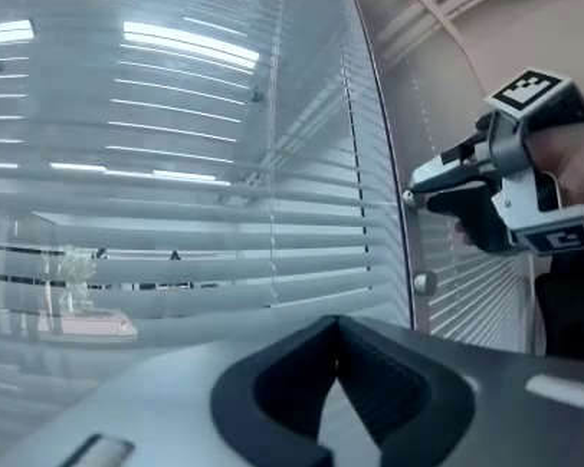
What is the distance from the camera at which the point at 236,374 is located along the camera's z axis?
2.47 inches

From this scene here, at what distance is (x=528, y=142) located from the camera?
92mm

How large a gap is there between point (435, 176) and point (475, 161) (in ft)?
0.150

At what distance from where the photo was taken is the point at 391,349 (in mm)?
67

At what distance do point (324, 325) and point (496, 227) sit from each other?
19.7 centimetres

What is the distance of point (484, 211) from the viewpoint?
163 millimetres

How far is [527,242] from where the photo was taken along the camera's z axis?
105 mm

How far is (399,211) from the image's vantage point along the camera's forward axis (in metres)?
0.243

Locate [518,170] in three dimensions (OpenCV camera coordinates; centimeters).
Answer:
(16.6, -4.5, 10.3)

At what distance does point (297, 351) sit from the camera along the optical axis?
0.079 metres

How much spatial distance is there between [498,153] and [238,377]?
0.678 feet

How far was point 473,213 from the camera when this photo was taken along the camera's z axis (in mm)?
172

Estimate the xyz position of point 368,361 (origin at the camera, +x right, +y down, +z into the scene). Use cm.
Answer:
(2.9, 5.2, 7.7)

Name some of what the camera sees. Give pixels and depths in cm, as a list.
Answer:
- knob (425, 279): 22.2 cm

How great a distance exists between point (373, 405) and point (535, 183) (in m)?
0.176
